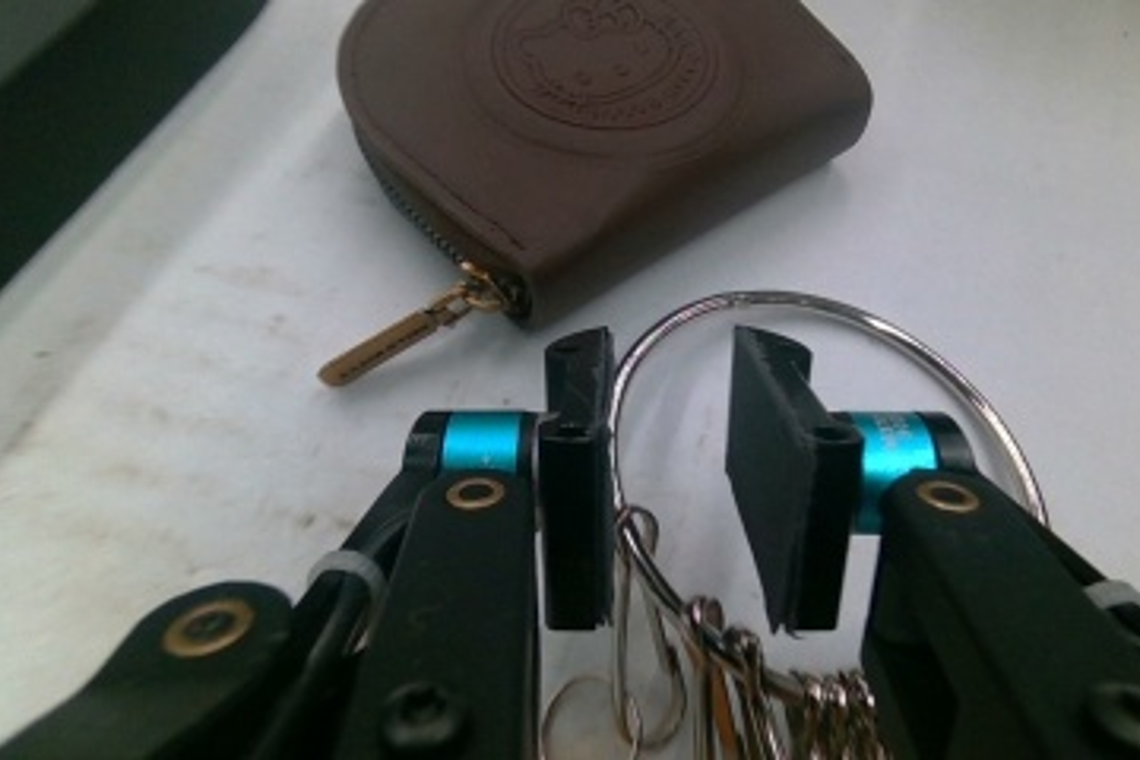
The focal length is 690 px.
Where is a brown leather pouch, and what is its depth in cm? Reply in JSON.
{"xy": [574, 125], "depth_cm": 13.5}
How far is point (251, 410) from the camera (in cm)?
13.1
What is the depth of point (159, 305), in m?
0.139
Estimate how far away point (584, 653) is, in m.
0.119
